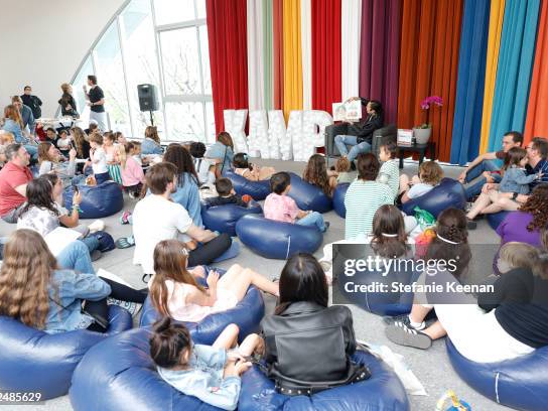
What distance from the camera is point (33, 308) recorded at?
214cm

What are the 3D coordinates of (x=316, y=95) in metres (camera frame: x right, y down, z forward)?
(0.72, -1.84, 7.30)

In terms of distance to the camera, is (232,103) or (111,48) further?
(111,48)

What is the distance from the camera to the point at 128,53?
10.5 m

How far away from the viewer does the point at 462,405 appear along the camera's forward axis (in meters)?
1.87

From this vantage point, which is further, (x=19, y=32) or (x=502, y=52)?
(x=19, y=32)

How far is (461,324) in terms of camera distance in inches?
86.4

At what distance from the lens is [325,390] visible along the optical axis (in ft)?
5.61

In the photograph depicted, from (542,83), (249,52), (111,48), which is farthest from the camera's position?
(111,48)

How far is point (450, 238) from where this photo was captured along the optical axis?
2.37 meters

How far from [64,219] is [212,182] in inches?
77.4

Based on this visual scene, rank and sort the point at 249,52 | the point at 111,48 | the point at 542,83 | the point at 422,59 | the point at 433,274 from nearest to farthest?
the point at 433,274
the point at 542,83
the point at 422,59
the point at 249,52
the point at 111,48

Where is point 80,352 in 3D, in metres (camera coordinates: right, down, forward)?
(-0.93, 0.70, 2.10)

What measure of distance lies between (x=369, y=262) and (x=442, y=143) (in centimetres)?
416

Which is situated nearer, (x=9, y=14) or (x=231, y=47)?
(x=231, y=47)

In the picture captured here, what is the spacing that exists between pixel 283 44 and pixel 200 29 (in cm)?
252

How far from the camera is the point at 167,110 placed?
10.4 m

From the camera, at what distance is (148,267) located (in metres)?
3.12

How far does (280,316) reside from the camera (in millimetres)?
1766

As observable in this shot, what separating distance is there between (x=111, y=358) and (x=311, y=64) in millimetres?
6263

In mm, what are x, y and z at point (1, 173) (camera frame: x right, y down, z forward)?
(-2565, -299, 4131)

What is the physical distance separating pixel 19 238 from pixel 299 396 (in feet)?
4.88

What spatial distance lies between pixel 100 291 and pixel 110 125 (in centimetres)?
1013
